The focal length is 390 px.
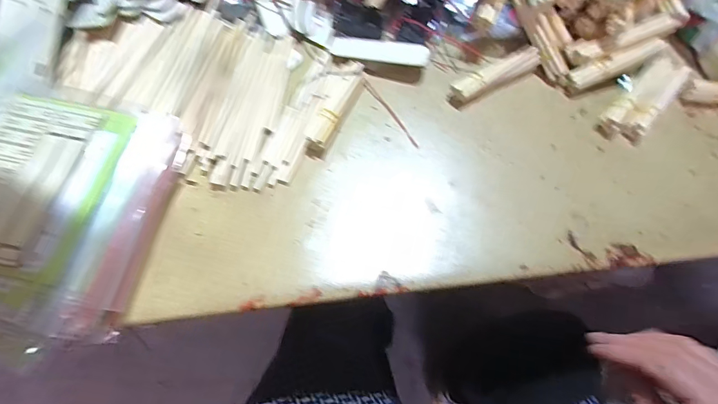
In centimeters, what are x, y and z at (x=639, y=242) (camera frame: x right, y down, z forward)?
(25.3, 3.6, 35.2)

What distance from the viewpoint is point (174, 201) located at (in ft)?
1.139

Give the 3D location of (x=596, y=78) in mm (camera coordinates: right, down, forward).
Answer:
(245, -128, 403)

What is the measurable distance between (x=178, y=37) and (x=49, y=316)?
0.900ft

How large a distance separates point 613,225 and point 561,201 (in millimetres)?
53

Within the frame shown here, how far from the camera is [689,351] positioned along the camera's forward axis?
259 millimetres

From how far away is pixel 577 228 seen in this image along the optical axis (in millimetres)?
352

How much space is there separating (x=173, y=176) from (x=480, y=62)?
336mm

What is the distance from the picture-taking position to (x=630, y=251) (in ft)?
1.137

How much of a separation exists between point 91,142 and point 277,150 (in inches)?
5.82

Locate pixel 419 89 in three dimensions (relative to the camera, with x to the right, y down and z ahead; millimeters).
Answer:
(64, -119, 412)

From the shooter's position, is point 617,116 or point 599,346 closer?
point 599,346

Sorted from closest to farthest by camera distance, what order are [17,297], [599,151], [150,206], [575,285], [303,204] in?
[17,297] → [150,206] → [303,204] → [599,151] → [575,285]

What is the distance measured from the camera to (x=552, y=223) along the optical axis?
35.3cm

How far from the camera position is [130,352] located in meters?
0.986

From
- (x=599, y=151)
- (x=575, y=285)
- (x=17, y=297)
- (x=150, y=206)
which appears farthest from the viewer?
(x=575, y=285)

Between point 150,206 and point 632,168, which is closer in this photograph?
point 150,206

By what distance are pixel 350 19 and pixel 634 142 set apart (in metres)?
0.313

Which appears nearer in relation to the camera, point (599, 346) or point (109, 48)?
point (599, 346)

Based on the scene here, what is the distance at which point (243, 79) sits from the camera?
0.394m

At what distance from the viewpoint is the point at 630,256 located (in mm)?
345

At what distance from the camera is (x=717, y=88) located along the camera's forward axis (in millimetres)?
393

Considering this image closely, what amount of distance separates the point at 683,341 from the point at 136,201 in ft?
1.341
